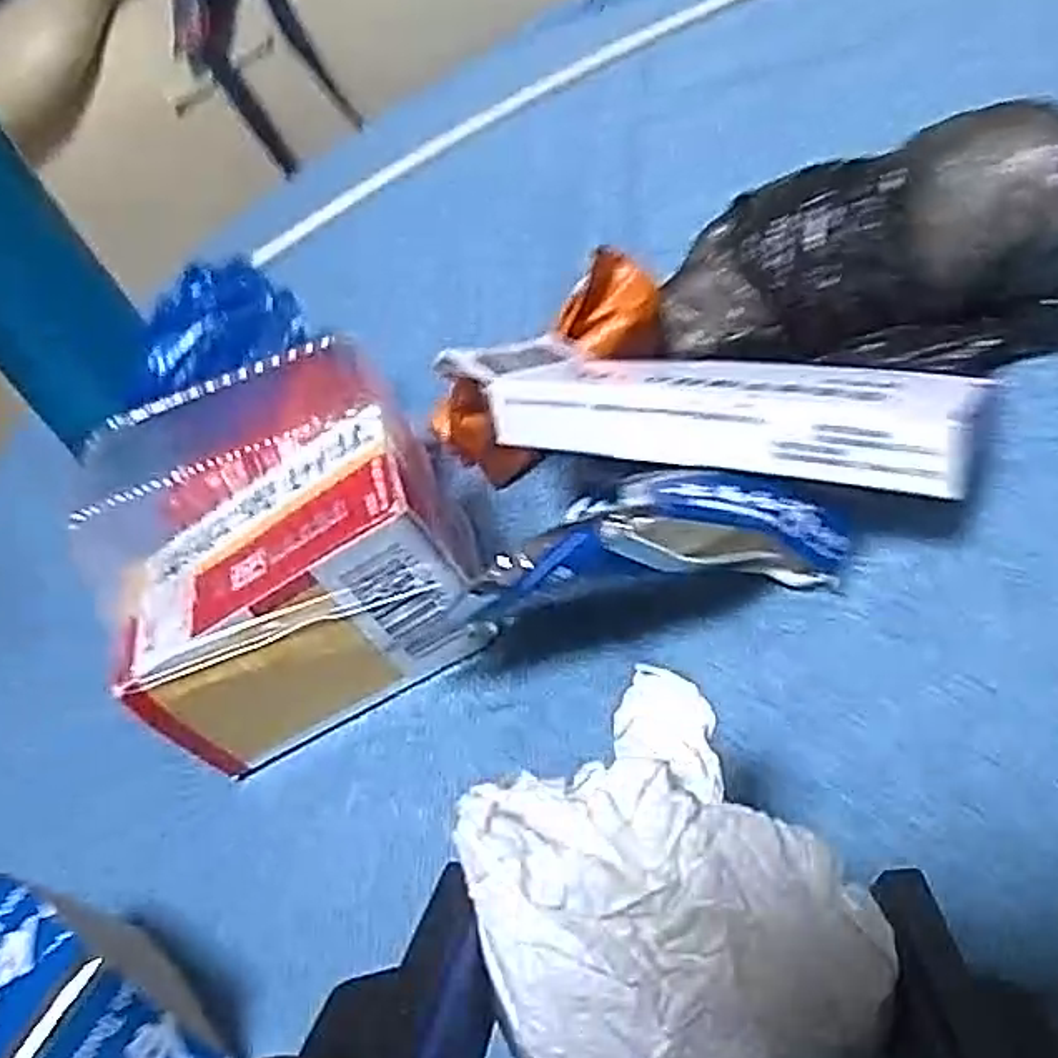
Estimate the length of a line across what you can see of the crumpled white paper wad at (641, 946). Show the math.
True size ≈ 3.8 cm
Opposite edges: (512, 1042), (804, 827)
Apparent size = √((804 - 512)² + (1042 - 827)²) = 363 px
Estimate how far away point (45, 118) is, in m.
0.665
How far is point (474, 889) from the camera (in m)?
0.100
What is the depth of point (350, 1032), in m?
0.084
